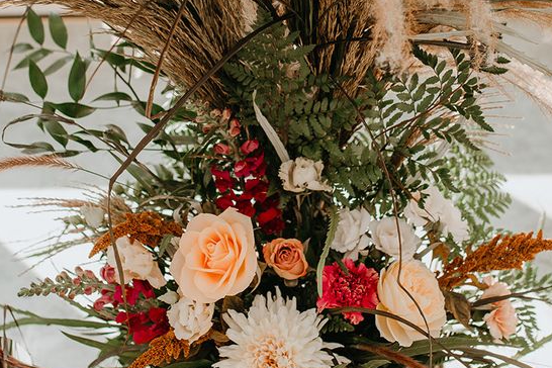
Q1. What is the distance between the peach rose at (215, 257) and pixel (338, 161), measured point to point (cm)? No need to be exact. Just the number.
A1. 14

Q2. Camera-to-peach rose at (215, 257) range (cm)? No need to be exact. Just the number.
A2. 107

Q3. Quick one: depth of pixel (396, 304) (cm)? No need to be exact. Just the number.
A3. 112

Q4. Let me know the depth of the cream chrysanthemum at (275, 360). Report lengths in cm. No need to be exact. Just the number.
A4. 110

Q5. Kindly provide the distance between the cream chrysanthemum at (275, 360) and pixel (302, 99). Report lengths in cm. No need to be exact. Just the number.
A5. 23

